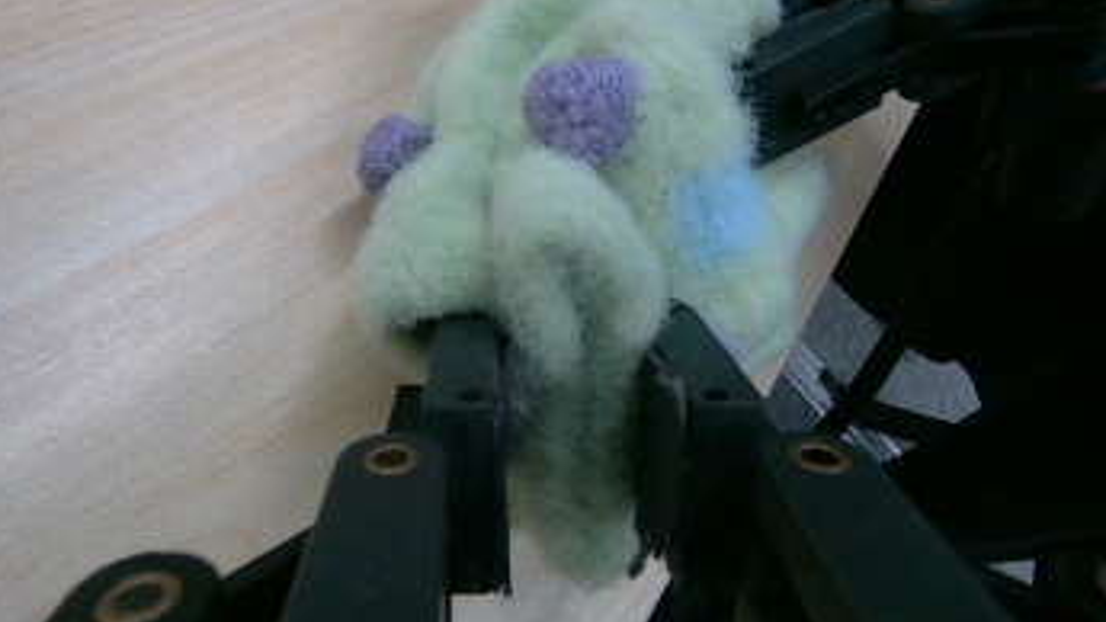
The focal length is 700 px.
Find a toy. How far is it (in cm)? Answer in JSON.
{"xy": [581, 235], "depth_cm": 8.3}
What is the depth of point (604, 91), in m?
0.090
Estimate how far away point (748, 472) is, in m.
0.071
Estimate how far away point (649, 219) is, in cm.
9.4
